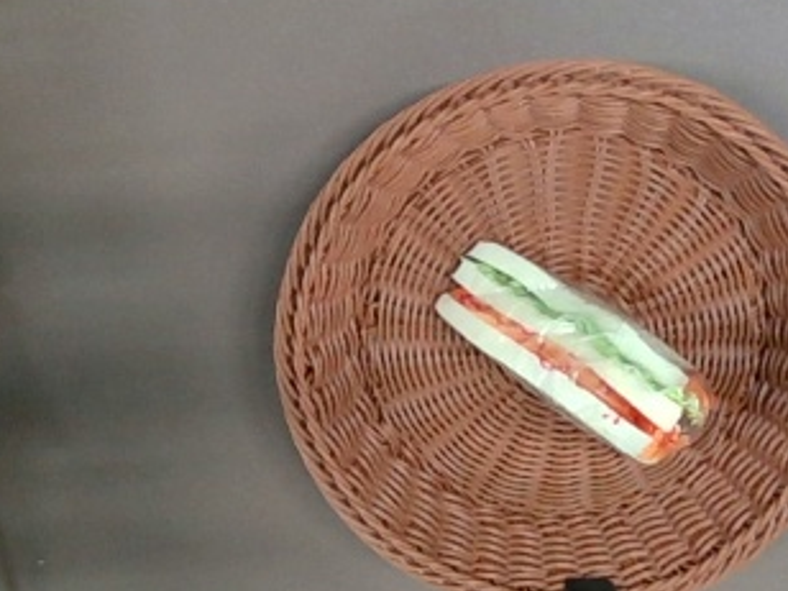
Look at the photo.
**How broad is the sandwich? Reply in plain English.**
For the sandwich, the width is 51 mm.

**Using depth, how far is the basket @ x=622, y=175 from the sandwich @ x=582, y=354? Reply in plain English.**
Between the basket @ x=622, y=175 and the sandwich @ x=582, y=354, the distance is 112 mm.

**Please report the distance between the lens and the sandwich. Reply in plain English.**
Along the camera's viewing axis, the sandwich is 454 mm out.

